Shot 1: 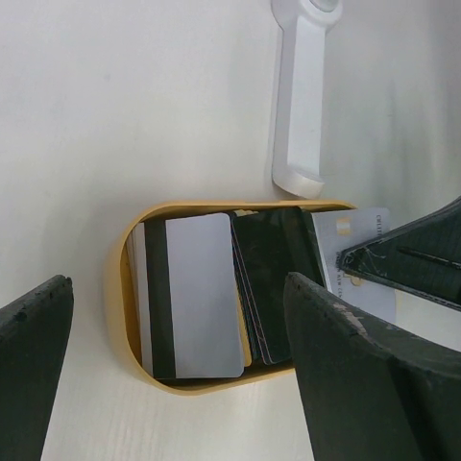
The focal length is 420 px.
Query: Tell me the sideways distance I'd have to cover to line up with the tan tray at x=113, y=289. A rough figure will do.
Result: left 4 centimetres
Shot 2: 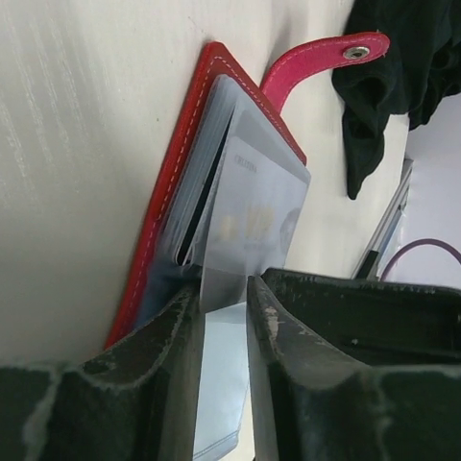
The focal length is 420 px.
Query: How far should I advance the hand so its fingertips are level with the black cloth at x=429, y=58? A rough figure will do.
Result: 19 centimetres
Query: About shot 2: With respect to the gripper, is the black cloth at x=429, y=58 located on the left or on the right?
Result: right
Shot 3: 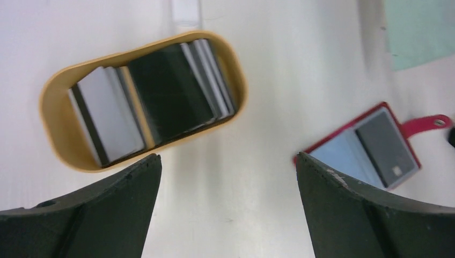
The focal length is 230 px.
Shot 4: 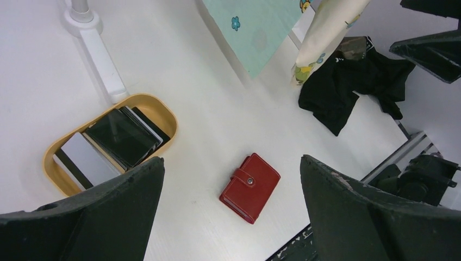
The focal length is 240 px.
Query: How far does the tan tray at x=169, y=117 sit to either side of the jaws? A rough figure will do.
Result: left 11 centimetres
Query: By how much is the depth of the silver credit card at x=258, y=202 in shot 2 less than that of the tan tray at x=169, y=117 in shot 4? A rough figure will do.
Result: 26 centimetres
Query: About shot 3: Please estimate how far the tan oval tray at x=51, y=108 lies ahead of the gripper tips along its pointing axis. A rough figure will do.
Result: 7 centimetres
